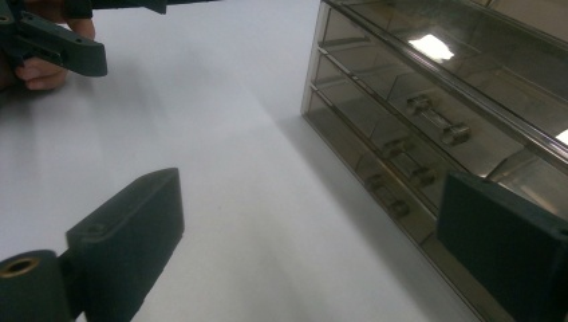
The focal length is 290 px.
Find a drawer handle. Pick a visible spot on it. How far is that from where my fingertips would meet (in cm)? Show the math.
Where the fingertips would meet: at (306, 183), depth ≈ 11.2 cm
Drawer handle: at (454, 132), depth ≈ 14.2 cm
Ahead = object depth - fingertip depth = 14.2 - 11.2 = 3.0 cm
Right of the fingertips ≈ 7.6 cm
Down from the fingertips ≈ -2.3 cm
Total distance = √(ahead² + right² + down²) = √(3.0² + 7.6² + (-2.3)²) = 8.5 cm
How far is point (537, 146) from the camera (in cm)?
12.0
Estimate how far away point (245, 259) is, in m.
0.181
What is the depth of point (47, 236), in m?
0.176
